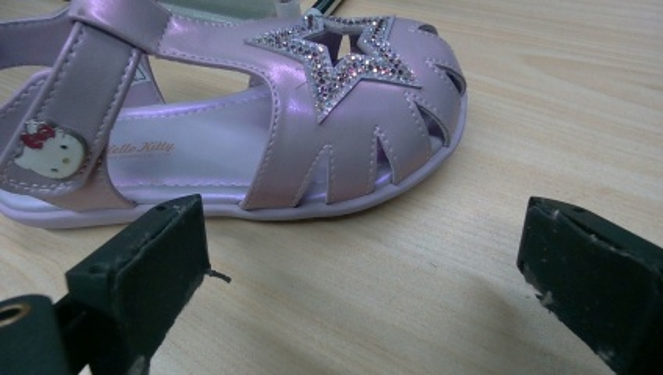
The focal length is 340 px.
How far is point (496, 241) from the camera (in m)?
0.115
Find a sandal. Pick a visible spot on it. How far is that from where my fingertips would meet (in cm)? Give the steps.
Where the fingertips would meet: at (357, 207), depth ≈ 11.2 cm
Sandal: at (310, 146), depth ≈ 9.9 cm
Ahead = object depth - fingertip depth = 9.9 - 11.2 = -1.3 cm
Right of the fingertips ≈ -1.5 cm
Down from the fingertips ≈ -1.8 cm
Total distance = √(ahead² + right² + down²) = √((-1.3)² + (-1.5)² + (-1.8)²) = 2.7 cm
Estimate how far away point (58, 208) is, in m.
0.117
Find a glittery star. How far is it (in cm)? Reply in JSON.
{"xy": [376, 66], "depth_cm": 10.2}
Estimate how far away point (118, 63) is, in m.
0.087
